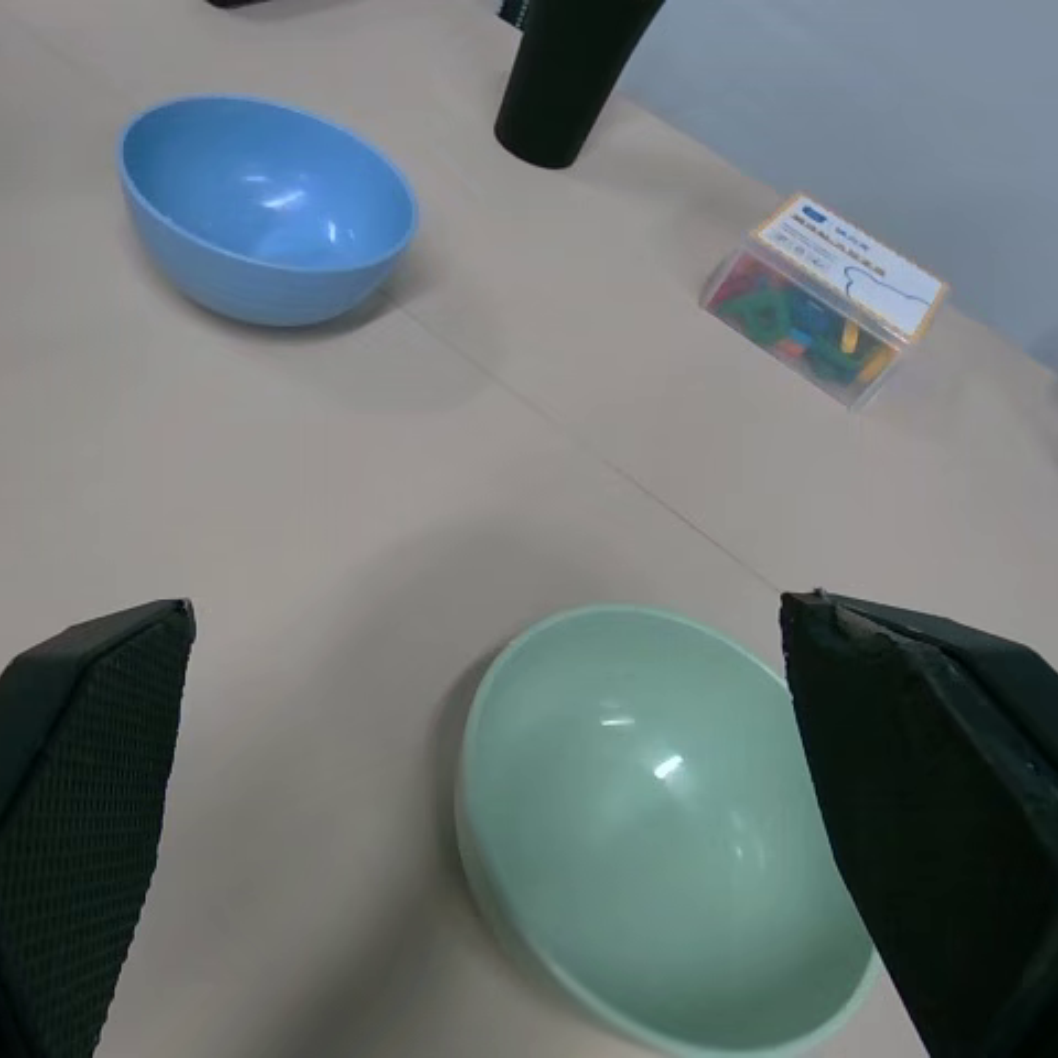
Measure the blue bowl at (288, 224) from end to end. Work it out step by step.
Real size ≈ 12.5 cm
Endpoints: (122, 141), (388, 274)
Apparent size = √((388 - 122)² + (274 - 141)²) = 297 px
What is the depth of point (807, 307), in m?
0.527
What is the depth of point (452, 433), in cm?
40.1
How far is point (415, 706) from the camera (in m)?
0.305
